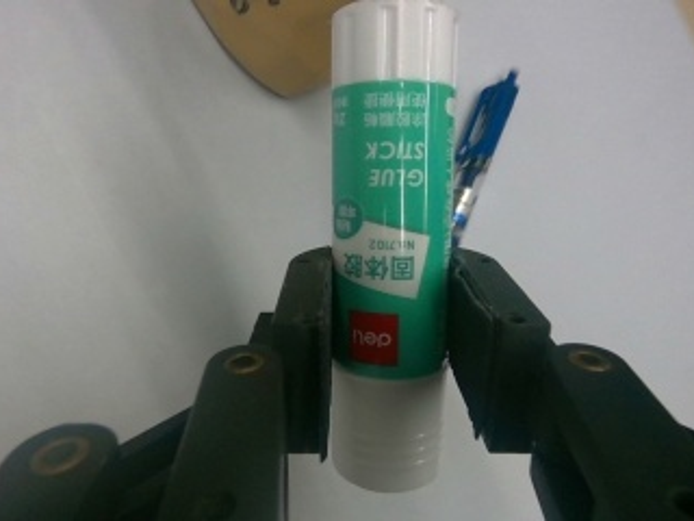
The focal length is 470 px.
Query: how wide would u say the green label is
Result: 1.9 cm.
Query: What's the overall length of the green label?
Options: 4.9 cm | 2.3 cm
Result: 4.9 cm
Query: Report the depth value at the green label.
Options: 10.6 cm | 7.4 cm
Result: 7.4 cm
